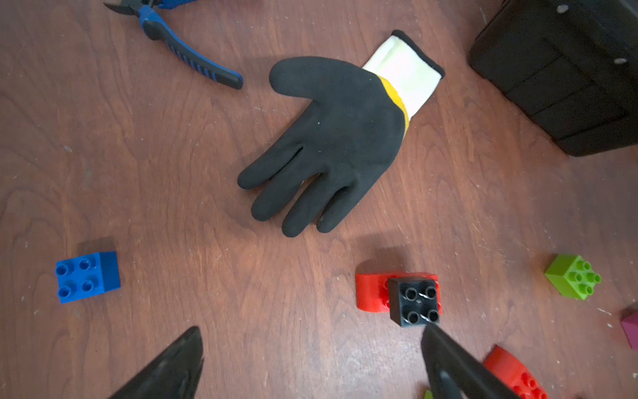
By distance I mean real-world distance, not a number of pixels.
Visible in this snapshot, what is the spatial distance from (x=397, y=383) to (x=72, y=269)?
302mm

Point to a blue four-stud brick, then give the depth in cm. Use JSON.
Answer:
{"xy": [88, 276], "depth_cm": 18.0}

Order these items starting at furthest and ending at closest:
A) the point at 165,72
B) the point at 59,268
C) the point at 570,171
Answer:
the point at 570,171 → the point at 165,72 → the point at 59,268

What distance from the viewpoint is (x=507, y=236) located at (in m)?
0.254

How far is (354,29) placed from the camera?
261mm

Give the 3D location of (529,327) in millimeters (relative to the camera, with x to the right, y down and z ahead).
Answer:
(236, 124, 244)

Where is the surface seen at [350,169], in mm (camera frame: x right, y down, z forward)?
(34, -32, 213)

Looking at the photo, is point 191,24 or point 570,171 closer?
point 191,24

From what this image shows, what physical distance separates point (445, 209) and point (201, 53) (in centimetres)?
30.5

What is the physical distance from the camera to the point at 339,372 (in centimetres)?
21.4

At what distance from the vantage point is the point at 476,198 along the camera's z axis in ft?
0.838

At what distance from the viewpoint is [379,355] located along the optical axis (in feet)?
0.724

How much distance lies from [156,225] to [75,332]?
4.08 inches

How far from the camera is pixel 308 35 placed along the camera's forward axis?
25.2cm

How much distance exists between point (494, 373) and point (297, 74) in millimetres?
325

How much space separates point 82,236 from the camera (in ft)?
0.657

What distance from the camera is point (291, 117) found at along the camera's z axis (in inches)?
9.34
